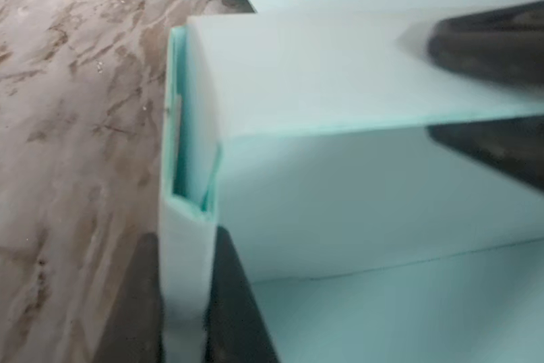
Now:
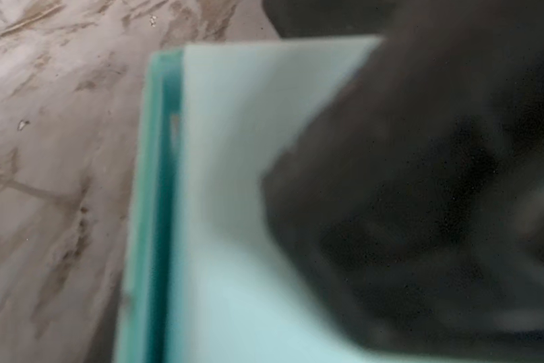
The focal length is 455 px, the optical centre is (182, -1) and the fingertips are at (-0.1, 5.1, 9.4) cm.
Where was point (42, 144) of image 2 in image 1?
out of view
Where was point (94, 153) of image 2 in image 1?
[48, 204]
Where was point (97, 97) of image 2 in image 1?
[48, 147]
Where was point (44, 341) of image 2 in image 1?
out of view
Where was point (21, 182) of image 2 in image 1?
out of view
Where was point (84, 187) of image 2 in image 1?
[41, 239]
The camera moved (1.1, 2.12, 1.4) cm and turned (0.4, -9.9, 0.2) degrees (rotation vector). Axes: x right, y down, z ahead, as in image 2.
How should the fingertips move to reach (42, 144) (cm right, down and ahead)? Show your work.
Same point in image 1: out of view, so can't triangulate
Depth ≈ 15.7 cm
Right of the camera ≈ -4.8 cm
Down from the camera ≈ 4.6 cm
From the fingertips = (right, down, depth) - fingertips = (-4.8, 4.6, 15.7) - (-0.1, 5.1, 9.4) = (-4.7, -0.5, 6.3) cm
Between the fingers? no
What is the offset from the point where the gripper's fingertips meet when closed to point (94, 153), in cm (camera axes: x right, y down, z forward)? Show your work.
Same point in image 1: (48, 204)
Lens distortion: small, but non-square pixels can throw off triangulation
Depth ≈ 15.5 cm
Right of the camera ≈ -3.0 cm
Down from the camera ≈ 4.9 cm
From the fingertips = (right, down, depth) - fingertips = (-3.0, 4.9, 15.5) - (-0.1, 5.1, 9.4) = (-2.9, -0.2, 6.1) cm
Between the fingers? no
